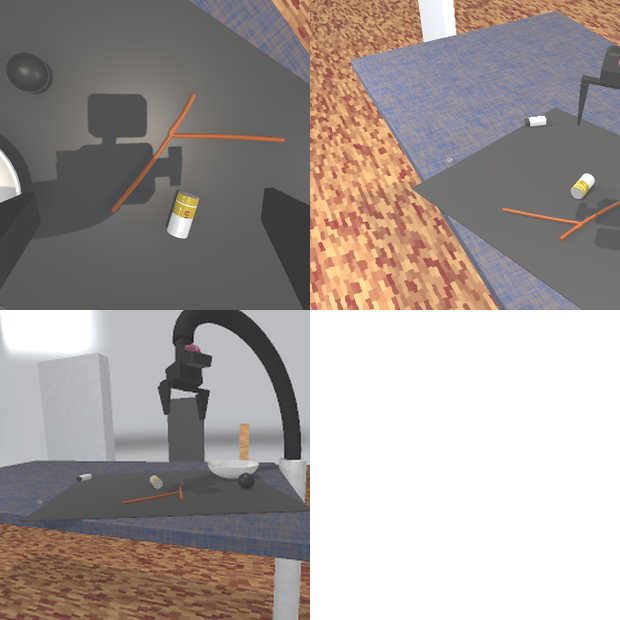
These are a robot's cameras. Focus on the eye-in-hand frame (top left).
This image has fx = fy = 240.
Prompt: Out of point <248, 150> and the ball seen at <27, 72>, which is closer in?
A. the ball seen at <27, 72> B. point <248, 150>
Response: A

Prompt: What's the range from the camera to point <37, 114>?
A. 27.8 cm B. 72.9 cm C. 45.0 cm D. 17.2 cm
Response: A

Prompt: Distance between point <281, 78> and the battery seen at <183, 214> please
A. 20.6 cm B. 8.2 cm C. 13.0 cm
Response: A

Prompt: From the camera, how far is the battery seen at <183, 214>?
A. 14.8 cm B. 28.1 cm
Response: B

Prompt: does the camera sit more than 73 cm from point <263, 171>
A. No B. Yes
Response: A

